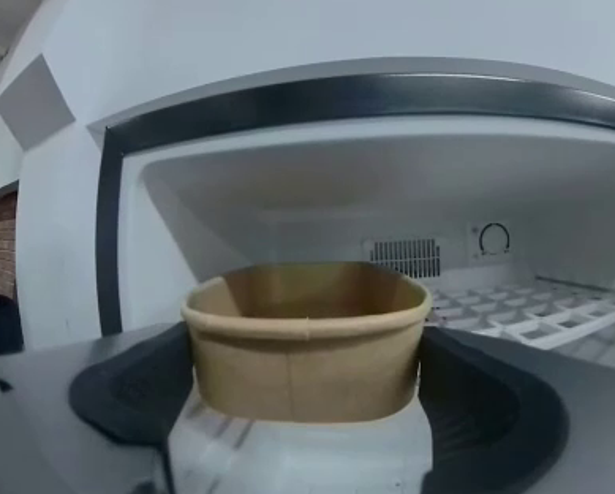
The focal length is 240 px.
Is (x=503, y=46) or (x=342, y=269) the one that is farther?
(x=503, y=46)

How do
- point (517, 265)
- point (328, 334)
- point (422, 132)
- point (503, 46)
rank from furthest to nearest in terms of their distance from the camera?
point (503, 46) → point (517, 265) → point (422, 132) → point (328, 334)

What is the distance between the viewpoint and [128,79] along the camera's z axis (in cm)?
42.5

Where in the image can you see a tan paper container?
(307, 342)

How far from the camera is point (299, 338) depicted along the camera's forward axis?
64mm

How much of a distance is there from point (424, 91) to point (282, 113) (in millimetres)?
61

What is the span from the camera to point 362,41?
0.345 m

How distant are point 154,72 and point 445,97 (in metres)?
0.635

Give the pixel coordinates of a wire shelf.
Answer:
(531, 307)

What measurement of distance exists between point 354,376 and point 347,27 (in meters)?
0.542

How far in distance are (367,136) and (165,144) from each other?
0.095m

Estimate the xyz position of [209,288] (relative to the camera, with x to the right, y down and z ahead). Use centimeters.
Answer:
(-4.4, 1.9, 10.3)

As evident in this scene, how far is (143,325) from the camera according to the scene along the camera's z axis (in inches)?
4.47

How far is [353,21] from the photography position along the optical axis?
0.344 m

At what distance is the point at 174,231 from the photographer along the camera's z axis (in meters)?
0.135

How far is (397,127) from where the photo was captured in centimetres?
8.5

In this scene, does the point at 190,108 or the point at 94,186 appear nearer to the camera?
the point at 190,108

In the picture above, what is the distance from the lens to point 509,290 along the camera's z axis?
227 mm

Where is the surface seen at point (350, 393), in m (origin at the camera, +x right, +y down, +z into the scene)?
(0.013, 0.045, 0.068)
